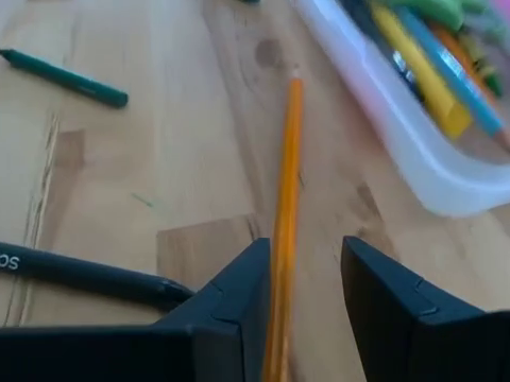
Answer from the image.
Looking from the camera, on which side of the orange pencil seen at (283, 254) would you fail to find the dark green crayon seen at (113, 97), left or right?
right
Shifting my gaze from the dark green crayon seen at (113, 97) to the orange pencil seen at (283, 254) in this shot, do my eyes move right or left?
right
